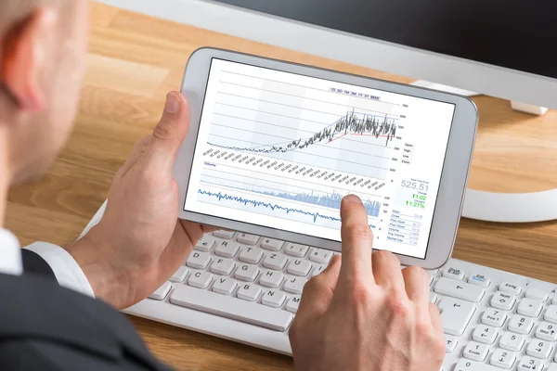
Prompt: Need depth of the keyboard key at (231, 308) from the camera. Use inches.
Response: 35.6 inches

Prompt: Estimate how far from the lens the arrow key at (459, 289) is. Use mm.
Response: 918 millimetres

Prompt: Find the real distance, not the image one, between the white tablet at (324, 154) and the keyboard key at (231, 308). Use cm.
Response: 13.2 centimetres

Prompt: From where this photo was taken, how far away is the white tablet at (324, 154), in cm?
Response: 91.0 centimetres

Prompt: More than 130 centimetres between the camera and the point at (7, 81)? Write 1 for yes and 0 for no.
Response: 0

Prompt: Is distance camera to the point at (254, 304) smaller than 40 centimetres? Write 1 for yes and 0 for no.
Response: 0

